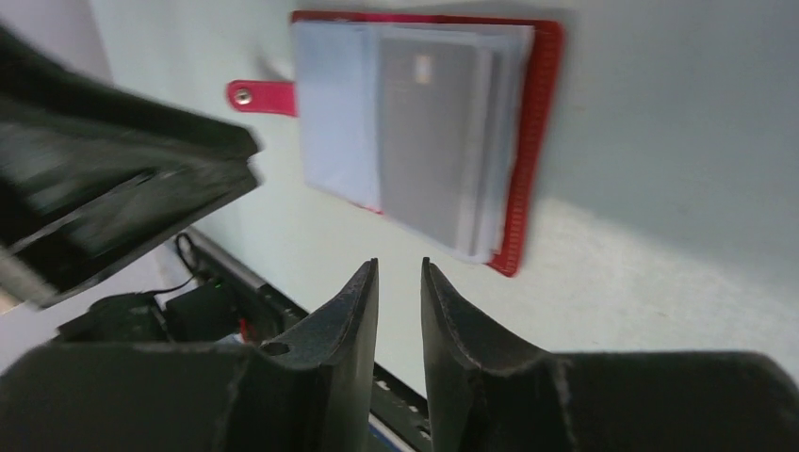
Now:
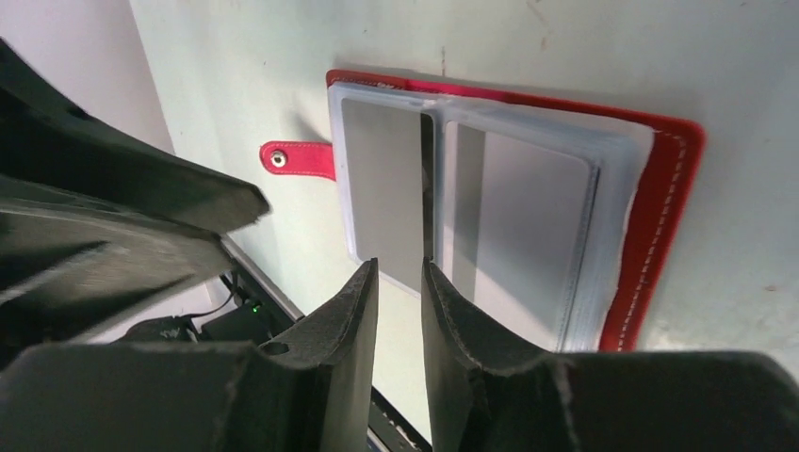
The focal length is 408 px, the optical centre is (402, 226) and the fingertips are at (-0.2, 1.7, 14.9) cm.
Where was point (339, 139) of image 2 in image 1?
[300, 78]
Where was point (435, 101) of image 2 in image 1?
[379, 25]
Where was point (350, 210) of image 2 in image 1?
[309, 144]
